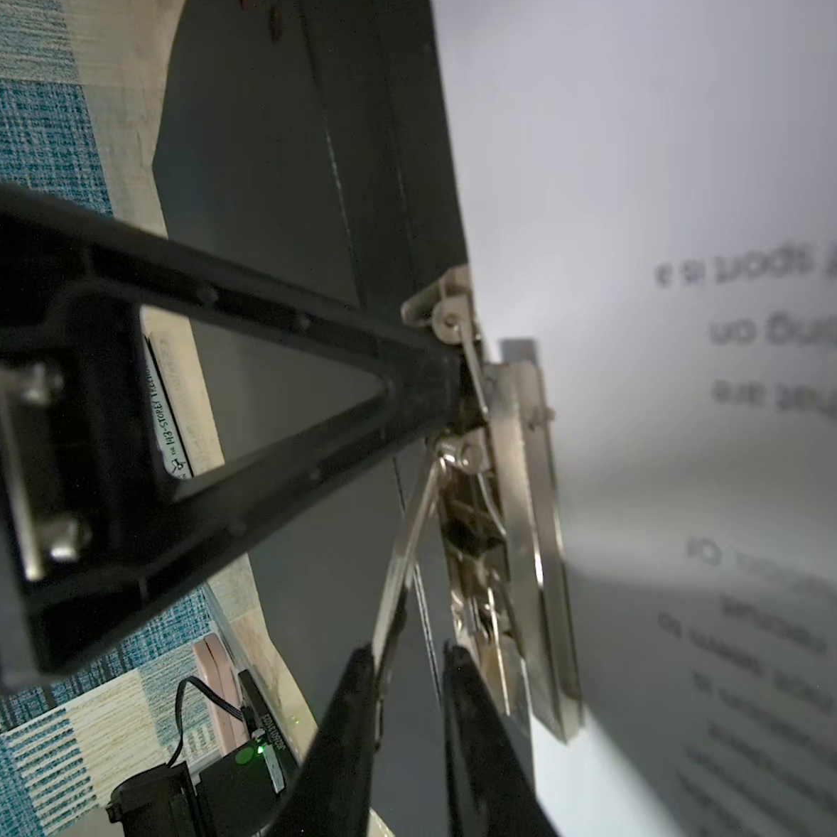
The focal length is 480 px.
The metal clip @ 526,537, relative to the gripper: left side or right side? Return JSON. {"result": "right"}
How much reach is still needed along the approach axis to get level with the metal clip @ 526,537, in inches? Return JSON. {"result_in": 0.3}
